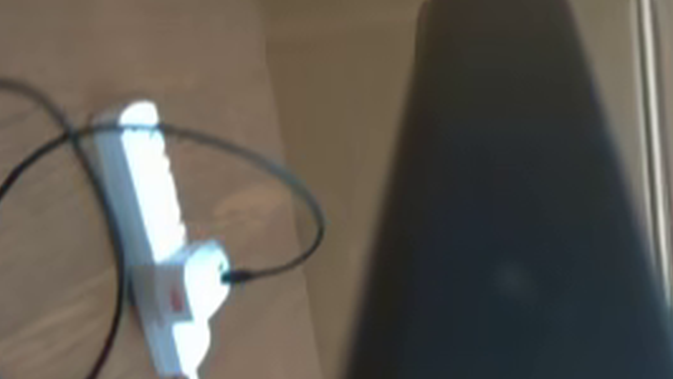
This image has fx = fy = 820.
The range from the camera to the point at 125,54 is 25.7 inches.
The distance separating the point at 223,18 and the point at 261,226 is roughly 8.7 inches.
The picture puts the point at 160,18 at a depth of 28.6 inches.
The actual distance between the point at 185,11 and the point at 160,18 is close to 2.1 inches.
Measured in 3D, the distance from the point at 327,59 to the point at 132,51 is 14.2 inches.
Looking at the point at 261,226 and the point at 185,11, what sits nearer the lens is the point at 185,11.
